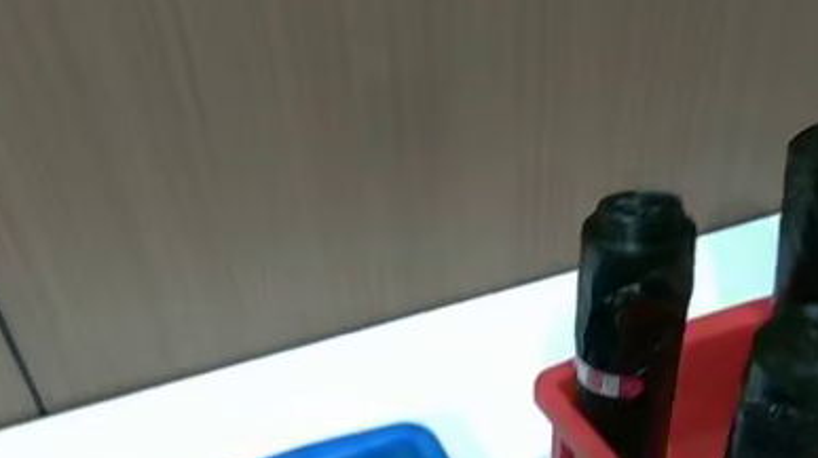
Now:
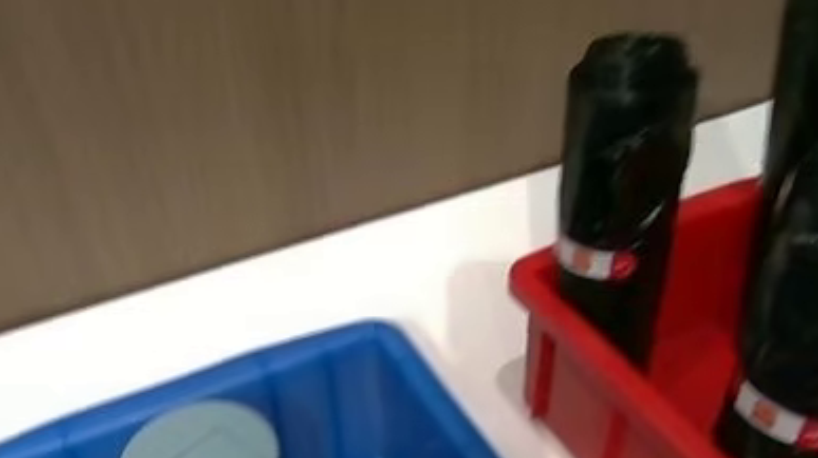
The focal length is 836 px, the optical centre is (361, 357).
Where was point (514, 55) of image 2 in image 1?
[561, 164]
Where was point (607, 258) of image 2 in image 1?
[615, 380]
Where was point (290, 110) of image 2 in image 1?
[353, 214]
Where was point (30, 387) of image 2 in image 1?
[114, 454]
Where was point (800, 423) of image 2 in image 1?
out of view
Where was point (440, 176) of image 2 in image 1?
[491, 270]
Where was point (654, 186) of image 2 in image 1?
[655, 323]
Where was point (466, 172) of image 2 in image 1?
[515, 266]
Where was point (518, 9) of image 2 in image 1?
[565, 124]
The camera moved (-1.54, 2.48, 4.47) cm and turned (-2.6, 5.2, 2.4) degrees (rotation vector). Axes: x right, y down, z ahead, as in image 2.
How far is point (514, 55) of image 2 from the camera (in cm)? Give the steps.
Same point in image 1: (561, 164)
Lens distortion: small
Without the rotation = (561, 164) rotated by (2.6, -5.2, -2.4) degrees = (475, 121)
Parallax in y = 121 − 55 = 66 px
Pixels from centre = 121 − 357 = -236 px
Depth = (focal length × move down − pixels from centre × move ahead) / parallax = (836 × 2.48 − (-236) × 4.47) / 66 = (2073.28 − (-1054.92)) / 66 = 3128.2 / 66 = 47.4 cm
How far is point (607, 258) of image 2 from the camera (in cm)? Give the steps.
Same point in image 1: (615, 380)
Lens distortion: small
Without the rotation = (615, 380) rotated by (2.6, -5.2, -2.4) degrees = (534, 333)
Parallax in y = 333 − 258 = 75 px
Pixels from centre = 333 − 357 = -24 px
Depth = (focal length × move down − pixels from centre × move ahead) / parallax = (836 × 2.48 − (-24) × 4.47) / 75 = (2073.28 − (-107.28)) / 75 = 2180.56 / 75 = 29.1 cm
